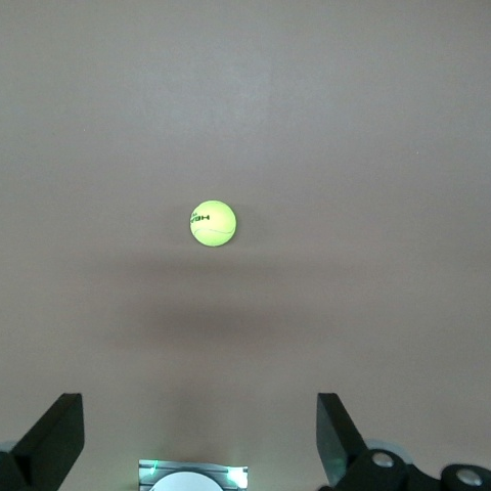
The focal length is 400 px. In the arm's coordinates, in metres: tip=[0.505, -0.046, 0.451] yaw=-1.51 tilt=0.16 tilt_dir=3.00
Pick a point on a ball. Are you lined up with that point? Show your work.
Ball: pixel (213, 223)
Going straight down, the gripper lands at: (227, 224)
Offset right in the picture ≈ -0.020 m
Offset up in the picture ≈ 0.002 m
Picture right, in the arm's axes = (cos(yaw), sin(yaw)) = (cos(-1.51), sin(-1.51)) = (0.061, -0.998)
Picture up, in the arm's axes = (-sin(yaw), cos(yaw)) = (0.998, 0.061)
Move = offset right × picture right + offset up × picture up = -0.020 × (0.061, -0.998) + 0.002 × (0.998, 0.061) = (0.001, 0.020) m
Goal = tip + move = (0.505, -0.046) + (0.001, 0.020) = (0.506, -0.026) m
Distance to move = √(0.001² + 0.020²) = 0.02002 m
Lined up (within 0.02 m)? 0.02002 ≥ 0.02, so no
